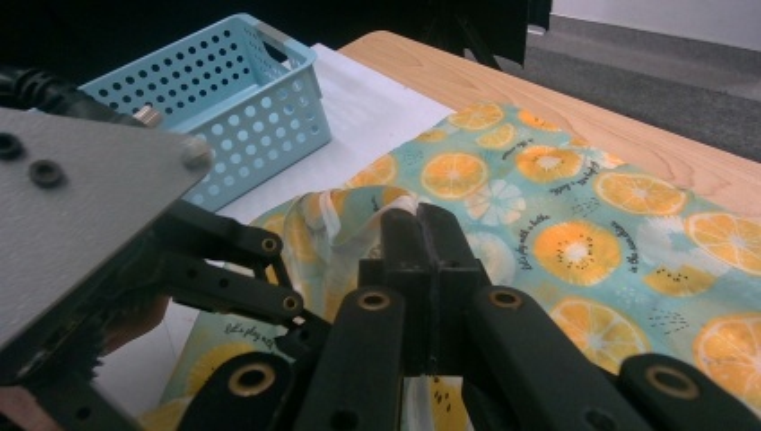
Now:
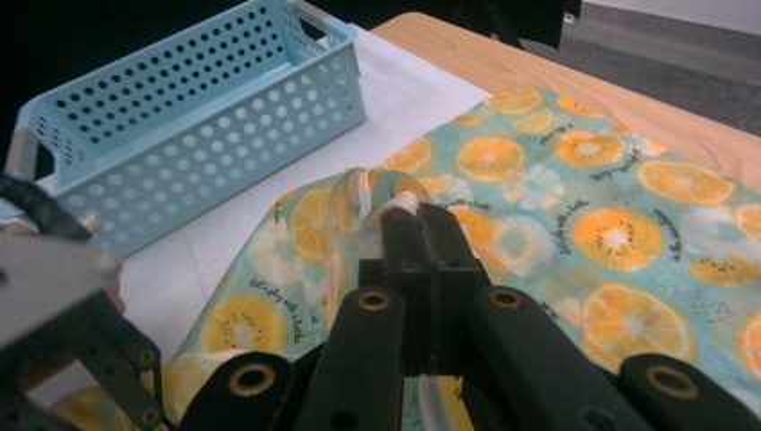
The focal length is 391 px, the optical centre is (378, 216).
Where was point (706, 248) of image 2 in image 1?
[661, 259]
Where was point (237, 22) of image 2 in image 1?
[201, 45]
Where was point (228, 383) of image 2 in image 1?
on the gripper
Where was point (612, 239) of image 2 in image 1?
[573, 253]
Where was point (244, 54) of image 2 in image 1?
[210, 77]
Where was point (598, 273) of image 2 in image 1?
[559, 289]
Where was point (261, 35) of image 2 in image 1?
[226, 57]
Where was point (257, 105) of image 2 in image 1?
[217, 130]
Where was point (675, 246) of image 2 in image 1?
[632, 258]
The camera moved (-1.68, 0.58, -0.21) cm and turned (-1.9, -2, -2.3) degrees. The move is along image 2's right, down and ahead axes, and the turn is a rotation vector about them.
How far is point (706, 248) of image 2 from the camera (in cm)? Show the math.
Same point in image 1: (661, 259)
Lens distortion: small
With the camera's turn undone = (661, 259) rotated by (1.9, 2, 2.3) degrees = (679, 259)
Parallax in x = 679 - 706 = -27 px
Pixels from centre = 679 - 378 = 301 px
Depth = (focal length × move right - pixels from centre × move ahead) / parallax = (391 × (-1.68) - 301 × (-0.21)) / (-27) = (-656.88 - (-63.21)) / (-27) = -593.67 / (-27) = 22.0 cm
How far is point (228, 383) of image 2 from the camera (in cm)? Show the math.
Same point in image 1: it moves with the camera, so can't triangulate
Depth ≈ 5.6 cm
